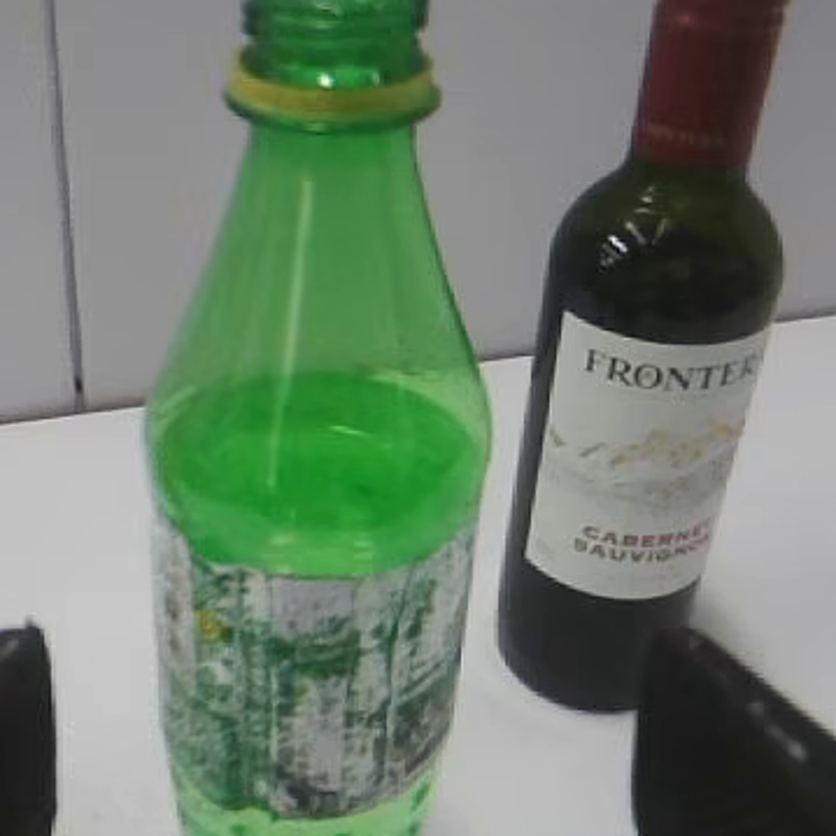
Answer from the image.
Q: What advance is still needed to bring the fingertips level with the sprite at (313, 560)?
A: 6.5 cm
